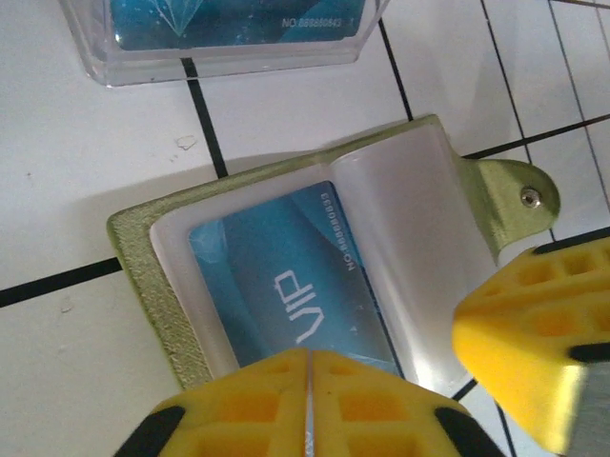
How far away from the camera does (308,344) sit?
0.112 m

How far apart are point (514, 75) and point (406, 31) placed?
0.098 meters

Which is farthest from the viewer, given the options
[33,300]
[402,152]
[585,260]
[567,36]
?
[567,36]

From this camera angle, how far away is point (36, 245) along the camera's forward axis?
0.092 m

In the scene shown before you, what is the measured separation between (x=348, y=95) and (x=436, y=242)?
71mm

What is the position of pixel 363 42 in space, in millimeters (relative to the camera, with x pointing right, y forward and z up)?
(25, 157, 79)

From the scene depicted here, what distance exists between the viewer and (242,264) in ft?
0.344

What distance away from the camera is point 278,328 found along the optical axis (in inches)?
4.22

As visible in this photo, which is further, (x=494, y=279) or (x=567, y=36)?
(x=567, y=36)

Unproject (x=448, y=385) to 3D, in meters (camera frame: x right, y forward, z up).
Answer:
(0.060, 0.154, -0.063)

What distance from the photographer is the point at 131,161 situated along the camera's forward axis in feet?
0.351

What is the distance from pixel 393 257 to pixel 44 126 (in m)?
0.117

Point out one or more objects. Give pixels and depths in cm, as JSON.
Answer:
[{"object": "blue card", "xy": [286, 286], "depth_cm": 11.0}]

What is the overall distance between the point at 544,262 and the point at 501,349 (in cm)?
3.6

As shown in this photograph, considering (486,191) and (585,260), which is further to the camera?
(486,191)

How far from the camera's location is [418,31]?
0.189m

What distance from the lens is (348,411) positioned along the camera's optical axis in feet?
0.226

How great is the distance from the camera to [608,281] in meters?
0.100
